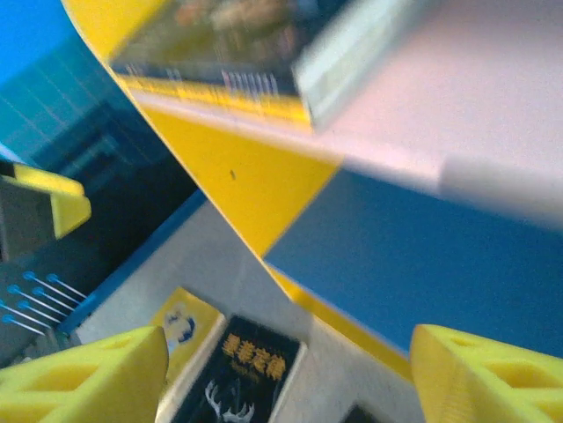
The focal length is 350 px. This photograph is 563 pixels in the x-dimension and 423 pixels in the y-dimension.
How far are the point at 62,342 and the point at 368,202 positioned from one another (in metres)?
0.707

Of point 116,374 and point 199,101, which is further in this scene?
point 199,101

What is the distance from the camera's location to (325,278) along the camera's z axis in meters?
0.406

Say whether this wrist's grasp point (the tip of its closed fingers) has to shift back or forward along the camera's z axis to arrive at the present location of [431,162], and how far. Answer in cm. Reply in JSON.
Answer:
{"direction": "forward", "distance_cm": 2.0}

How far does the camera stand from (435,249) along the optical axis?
37.5 cm

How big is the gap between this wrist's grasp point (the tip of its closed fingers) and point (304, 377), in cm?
44.0

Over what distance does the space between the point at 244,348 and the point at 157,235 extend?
412 mm

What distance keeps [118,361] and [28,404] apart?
0.016 meters

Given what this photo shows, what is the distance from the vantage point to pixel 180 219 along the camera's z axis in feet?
2.727

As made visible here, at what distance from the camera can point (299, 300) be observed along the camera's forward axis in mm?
554

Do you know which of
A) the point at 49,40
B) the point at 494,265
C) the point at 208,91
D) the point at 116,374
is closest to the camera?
the point at 116,374

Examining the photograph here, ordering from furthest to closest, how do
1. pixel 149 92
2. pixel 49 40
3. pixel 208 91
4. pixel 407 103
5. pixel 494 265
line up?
pixel 49 40, pixel 494 265, pixel 149 92, pixel 208 91, pixel 407 103

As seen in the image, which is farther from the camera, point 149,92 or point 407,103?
point 149,92

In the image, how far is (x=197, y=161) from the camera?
1.153 ft

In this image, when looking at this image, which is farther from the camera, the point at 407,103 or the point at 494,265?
the point at 494,265

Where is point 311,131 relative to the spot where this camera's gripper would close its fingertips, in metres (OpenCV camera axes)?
(0.011, -0.070, 0.054)

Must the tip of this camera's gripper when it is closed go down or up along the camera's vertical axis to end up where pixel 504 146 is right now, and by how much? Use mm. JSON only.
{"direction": "up", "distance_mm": 55}

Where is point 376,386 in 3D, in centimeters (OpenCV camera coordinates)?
(12.2, 22.2, 44.4)

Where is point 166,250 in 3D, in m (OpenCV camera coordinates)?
(-0.261, 0.080, 0.774)

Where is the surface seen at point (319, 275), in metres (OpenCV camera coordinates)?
(0.044, 0.072, 0.413)

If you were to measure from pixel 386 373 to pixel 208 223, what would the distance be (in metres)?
0.484

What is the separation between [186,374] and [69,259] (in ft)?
1.287

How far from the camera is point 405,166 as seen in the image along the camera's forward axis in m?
0.123

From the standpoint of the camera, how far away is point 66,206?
0.270m

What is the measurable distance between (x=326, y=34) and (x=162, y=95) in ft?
0.477

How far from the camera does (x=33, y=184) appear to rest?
33.9cm

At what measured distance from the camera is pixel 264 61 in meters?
0.144
